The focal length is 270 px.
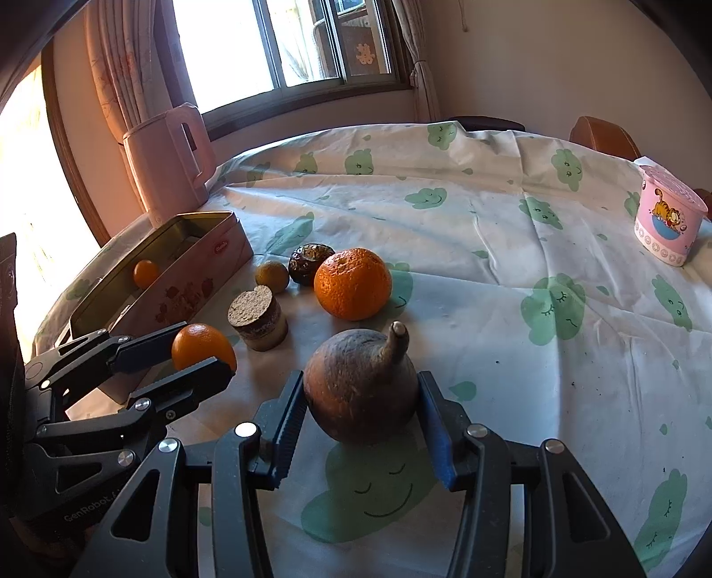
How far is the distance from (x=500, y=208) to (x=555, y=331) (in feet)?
0.53

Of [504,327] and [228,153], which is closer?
[504,327]

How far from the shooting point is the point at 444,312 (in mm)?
160

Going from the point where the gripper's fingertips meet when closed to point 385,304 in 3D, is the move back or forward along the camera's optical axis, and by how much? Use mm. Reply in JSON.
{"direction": "forward", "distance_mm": 44}

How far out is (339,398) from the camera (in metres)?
0.09

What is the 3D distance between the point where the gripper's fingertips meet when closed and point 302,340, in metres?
0.05

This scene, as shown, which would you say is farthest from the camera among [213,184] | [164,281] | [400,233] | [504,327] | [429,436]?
[213,184]

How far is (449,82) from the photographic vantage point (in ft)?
5.43

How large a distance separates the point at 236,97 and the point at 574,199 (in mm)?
1489

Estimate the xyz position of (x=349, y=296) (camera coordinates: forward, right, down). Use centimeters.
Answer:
(15.0, -0.5, -0.5)

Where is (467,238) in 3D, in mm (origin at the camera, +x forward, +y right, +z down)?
(207, 88, -55)

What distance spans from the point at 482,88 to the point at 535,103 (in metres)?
0.46

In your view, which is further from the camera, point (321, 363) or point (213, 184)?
point (213, 184)

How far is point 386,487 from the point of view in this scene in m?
0.10

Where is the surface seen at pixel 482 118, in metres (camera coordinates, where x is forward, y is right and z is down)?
(1.573, 0.944, -1.444)

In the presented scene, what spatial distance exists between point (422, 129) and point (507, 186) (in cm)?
14.4

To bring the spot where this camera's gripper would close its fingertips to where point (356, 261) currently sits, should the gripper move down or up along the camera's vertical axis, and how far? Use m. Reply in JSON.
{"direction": "up", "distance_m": 0.062}

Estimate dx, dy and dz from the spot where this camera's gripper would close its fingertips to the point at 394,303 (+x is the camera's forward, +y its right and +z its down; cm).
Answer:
(4.4, 2.2, -3.9)

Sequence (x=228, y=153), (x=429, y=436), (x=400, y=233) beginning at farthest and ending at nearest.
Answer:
(x=228, y=153) > (x=400, y=233) > (x=429, y=436)

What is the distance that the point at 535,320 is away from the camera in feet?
0.45

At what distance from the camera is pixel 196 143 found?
35.0 centimetres

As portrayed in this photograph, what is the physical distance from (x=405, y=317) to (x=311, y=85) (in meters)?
1.69

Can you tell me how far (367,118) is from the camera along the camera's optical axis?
5.050 ft

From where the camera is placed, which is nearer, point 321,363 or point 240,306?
point 321,363

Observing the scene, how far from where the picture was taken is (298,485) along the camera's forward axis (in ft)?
0.34

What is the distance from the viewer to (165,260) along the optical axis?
289 mm

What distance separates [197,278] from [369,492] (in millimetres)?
202
